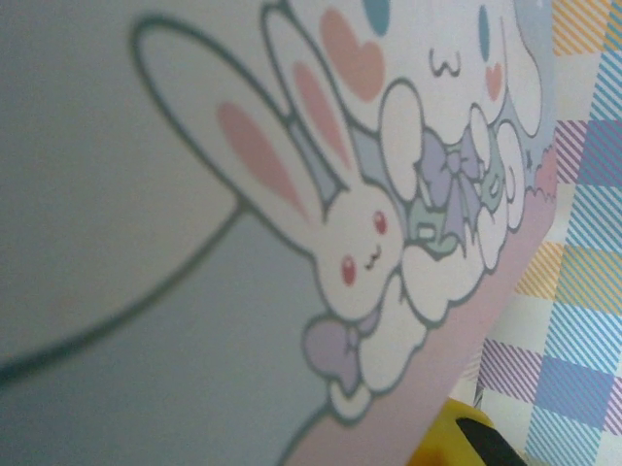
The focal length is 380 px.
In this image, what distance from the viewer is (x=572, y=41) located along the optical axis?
0.523m

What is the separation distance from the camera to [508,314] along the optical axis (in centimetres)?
61.0

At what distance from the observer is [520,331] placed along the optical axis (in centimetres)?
60.3

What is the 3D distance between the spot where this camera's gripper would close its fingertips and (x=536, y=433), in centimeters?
69.0

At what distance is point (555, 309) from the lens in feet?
1.868

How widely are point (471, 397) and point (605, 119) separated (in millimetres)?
438

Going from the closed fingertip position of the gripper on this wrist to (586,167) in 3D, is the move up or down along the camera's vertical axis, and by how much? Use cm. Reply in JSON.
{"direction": "up", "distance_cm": 12.9}

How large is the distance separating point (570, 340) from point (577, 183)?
232 mm

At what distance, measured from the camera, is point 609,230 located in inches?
20.49

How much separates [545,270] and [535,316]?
76 millimetres

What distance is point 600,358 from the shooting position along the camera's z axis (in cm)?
54.3

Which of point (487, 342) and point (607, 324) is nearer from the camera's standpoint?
point (607, 324)

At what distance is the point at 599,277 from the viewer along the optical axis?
533 mm

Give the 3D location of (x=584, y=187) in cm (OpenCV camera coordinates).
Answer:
(39.3, -6.5, 53.2)

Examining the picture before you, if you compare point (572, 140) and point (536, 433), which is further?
point (536, 433)

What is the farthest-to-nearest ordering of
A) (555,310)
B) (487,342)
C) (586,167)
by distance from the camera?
(487,342) → (555,310) → (586,167)

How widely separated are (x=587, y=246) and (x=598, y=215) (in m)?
0.046

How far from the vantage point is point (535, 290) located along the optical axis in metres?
0.583

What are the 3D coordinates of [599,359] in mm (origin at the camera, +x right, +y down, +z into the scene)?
(422, 181, 543)

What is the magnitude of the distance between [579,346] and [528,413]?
141 millimetres

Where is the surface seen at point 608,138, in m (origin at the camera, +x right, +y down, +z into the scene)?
(0.410, -0.130, 0.511)

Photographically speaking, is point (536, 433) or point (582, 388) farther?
point (536, 433)

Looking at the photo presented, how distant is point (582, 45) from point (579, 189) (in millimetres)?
197

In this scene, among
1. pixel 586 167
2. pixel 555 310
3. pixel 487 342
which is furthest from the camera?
pixel 487 342

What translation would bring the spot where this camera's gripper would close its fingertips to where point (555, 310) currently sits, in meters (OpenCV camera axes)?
(0.376, 0.079, 0.477)

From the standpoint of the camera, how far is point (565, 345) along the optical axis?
567 millimetres
